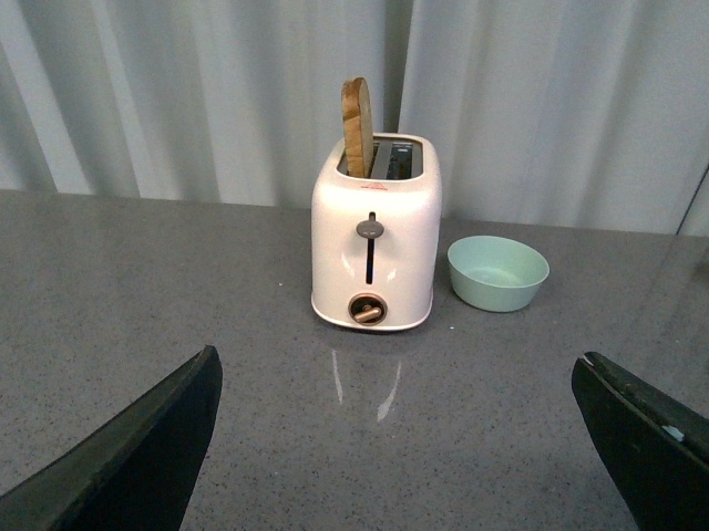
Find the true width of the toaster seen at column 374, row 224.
12.1 cm
